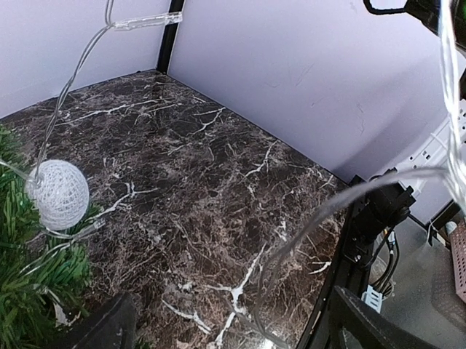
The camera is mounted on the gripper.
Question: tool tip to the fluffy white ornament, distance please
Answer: about 12.4 centimetres

